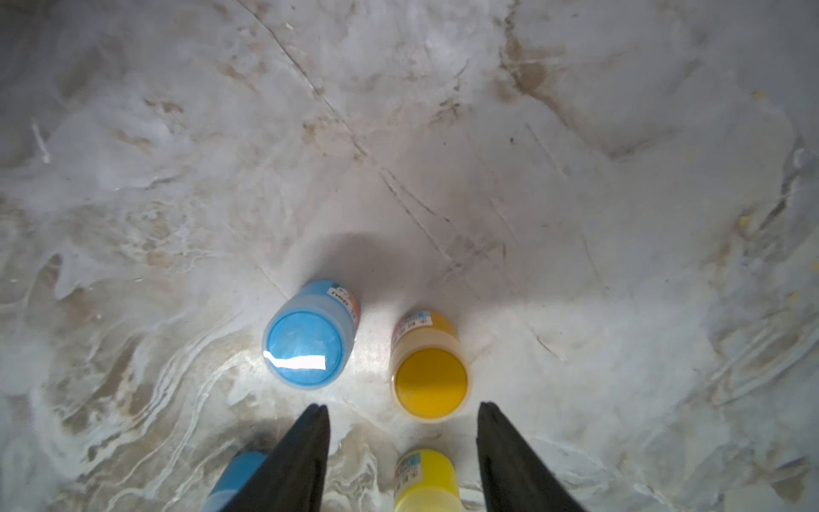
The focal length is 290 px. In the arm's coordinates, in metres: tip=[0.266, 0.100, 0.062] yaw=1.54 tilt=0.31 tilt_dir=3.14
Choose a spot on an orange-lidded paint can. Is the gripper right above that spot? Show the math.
Orange-lidded paint can: at (430, 381)
Where the gripper would land: (405, 382)
Gap right in the image ≈ 0.009 m
Gap up in the image ≈ 0.000 m
Image right, in the arm's axes = (cos(yaw), sin(yaw)) = (cos(1.54), sin(1.54)) = (0.031, 1.000)
Image up, in the arm's axes = (-sin(yaw), cos(yaw)) = (-1.000, 0.031)
Move = gap right · image right + gap up · image up = 0.009 · (0.031, 1.000) + 0.000 · (-1.000, 0.031) = (0.000, 0.009) m
New position = tip + move = (0.266, 0.100) + (0.000, 0.009) = (0.266, 0.109) m
Length of the move = √(0.000² + 0.009²) = 0.009 m
Lined up (within 0.02 m)? 0.009 < 0.02, so yes
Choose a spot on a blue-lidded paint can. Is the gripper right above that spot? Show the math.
Blue-lidded paint can: at (305, 345)
Where the gripper would land: (405, 382)
Gap right in the image ≈ -0.039 m
Gap up in the image ≈ 0.015 m
Image right, in the arm's axes = (cos(yaw), sin(yaw)) = (cos(1.54), sin(1.54)) = (0.031, 1.000)
Image up, in the arm's axes = (-sin(yaw), cos(yaw)) = (-1.000, 0.031)
Move = gap right · image right + gap up · image up = -0.039 · (0.031, 1.000) + 0.015 · (-1.000, 0.031) = (-0.016, -0.039) m
New position = tip + move = (0.266, 0.100) + (-0.016, -0.039) = (0.250, 0.061) m
Length of the move = √((-0.016)² + (-0.039)²) = 0.042 m
Lined up (within 0.02 m)? 0.042 ≥ 0.02, so no
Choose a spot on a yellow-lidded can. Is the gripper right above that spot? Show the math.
Yellow-lidded can: at (425, 481)
Where the gripper would land: (405, 382)
Gap right in the image ≈ 0.010 m
Gap up in the image ≈ -0.059 m
Image right, in the arm's axes = (cos(yaw), sin(yaw)) = (cos(1.54), sin(1.54)) = (0.031, 1.000)
Image up, in the arm's axes = (-sin(yaw), cos(yaw)) = (-1.000, 0.031)
Move = gap right · image right + gap up · image up = 0.010 · (0.031, 1.000) + (-0.059) · (-1.000, 0.031) = (0.059, 0.008) m
New position = tip + move = (0.266, 0.100) + (0.059, 0.008) = (0.325, 0.108) m
Length of the move = √(0.059² + 0.008²) = 0.060 m
Lined up (within 0.02 m)? 0.060 ≥ 0.02, so no
